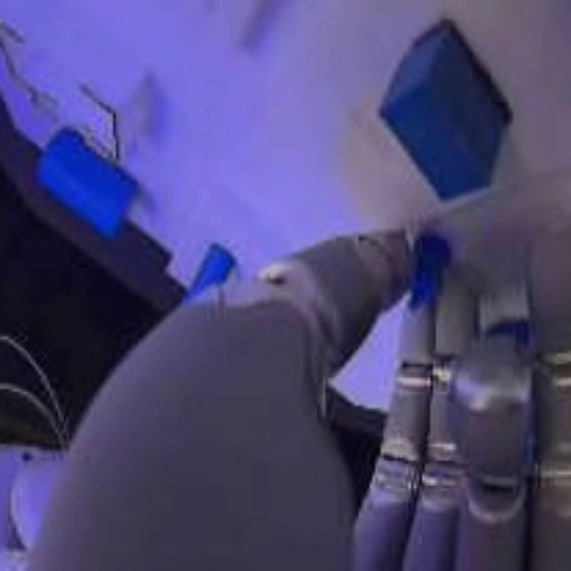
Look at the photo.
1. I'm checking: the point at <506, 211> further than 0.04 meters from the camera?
yes
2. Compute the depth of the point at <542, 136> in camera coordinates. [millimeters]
64
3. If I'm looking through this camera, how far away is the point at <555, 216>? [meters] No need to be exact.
0.08
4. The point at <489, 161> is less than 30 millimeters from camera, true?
no
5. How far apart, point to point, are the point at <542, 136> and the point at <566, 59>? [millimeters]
16
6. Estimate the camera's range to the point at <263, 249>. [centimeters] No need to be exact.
19
